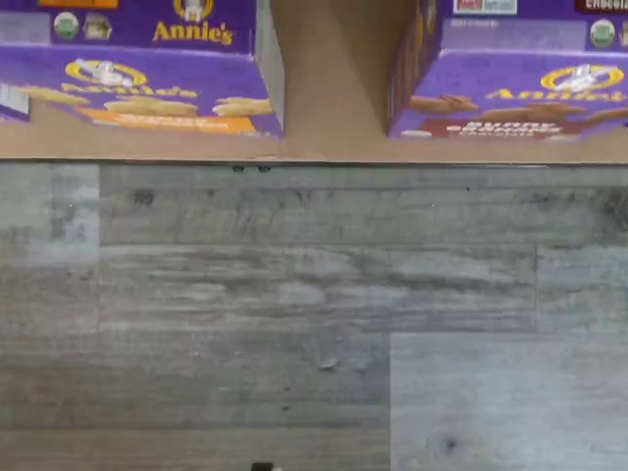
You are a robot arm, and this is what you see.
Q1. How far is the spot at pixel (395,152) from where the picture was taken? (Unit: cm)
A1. 43.7 cm

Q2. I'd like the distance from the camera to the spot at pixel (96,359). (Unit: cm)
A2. 50.7 cm

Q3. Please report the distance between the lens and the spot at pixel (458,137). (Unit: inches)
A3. 16.3 in

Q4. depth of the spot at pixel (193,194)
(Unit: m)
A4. 0.505 m

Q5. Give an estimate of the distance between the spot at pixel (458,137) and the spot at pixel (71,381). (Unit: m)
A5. 0.375 m

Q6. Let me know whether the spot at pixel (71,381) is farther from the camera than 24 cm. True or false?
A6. true

